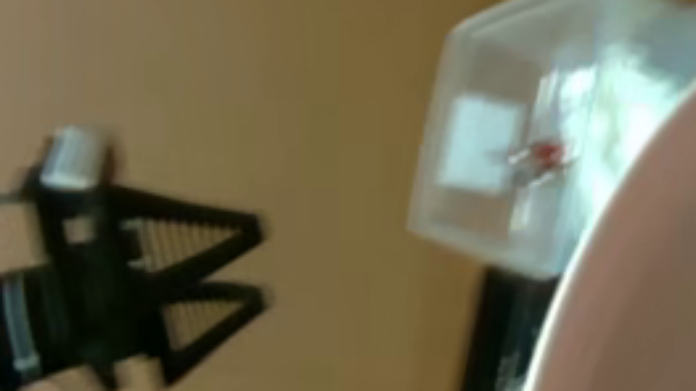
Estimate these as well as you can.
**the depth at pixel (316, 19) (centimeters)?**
98.4 centimeters

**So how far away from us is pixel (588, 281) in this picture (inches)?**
4.0 inches

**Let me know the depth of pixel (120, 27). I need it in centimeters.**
94.1 centimeters

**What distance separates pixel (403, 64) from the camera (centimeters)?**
100.9 centimeters

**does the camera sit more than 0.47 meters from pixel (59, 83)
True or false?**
True

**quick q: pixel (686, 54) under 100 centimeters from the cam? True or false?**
True

